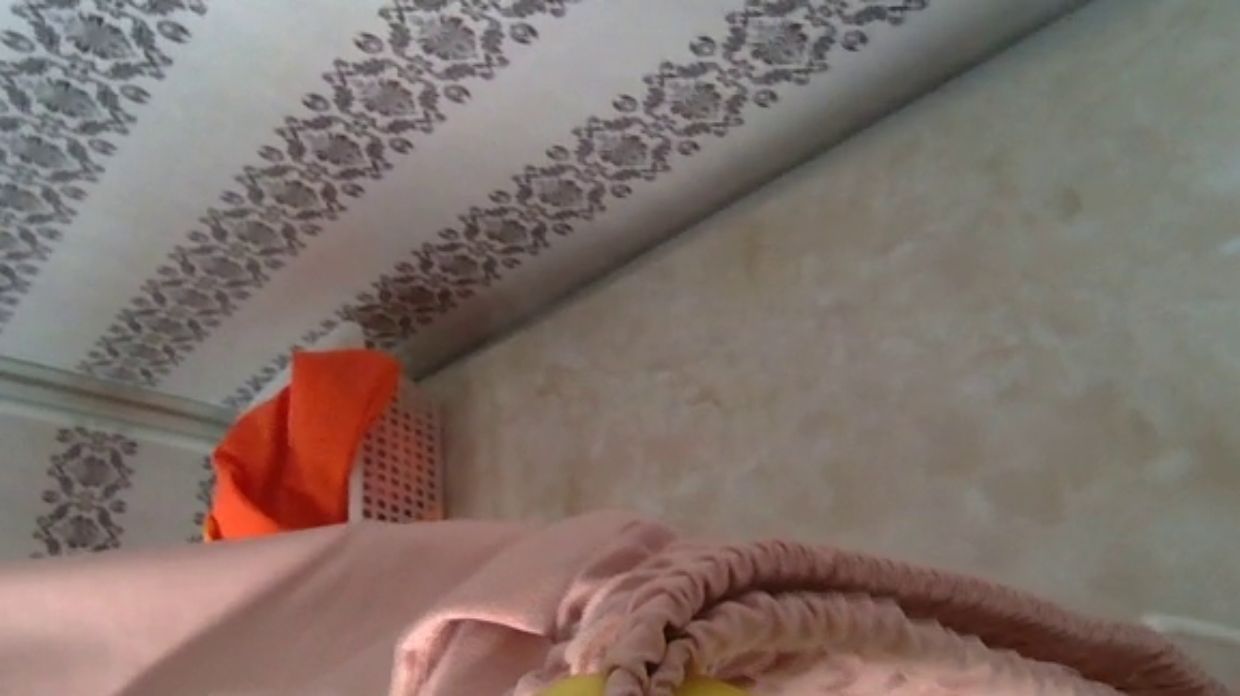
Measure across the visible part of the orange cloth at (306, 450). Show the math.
True span ≈ 8.9 cm
Edge pixels: (234, 423), (351, 467)
Span in the image = √((351 - 234)² + (467 - 423)²) = 125 px
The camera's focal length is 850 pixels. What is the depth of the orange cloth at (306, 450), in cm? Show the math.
Distance from the camera = focal length · true span / span in the image = 850 · 8.9 / 125 = 60.5 cm
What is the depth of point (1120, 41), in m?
0.392
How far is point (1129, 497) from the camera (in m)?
0.345
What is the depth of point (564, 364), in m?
0.640
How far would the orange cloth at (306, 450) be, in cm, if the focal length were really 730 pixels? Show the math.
Distance from the camera = focal length · true span / span in the image = 730 · 8.9 / 125 = 52.0 cm
